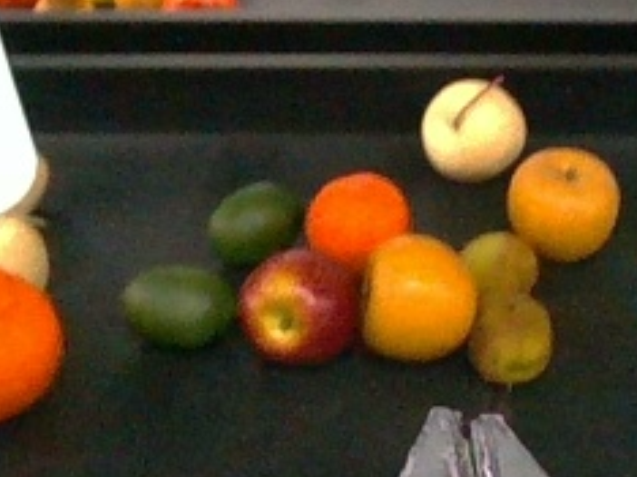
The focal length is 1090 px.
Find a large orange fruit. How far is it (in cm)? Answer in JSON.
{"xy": [417, 290], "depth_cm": 71.2}
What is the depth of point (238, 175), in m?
0.933
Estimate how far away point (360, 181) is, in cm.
81.0
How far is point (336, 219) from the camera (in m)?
0.791
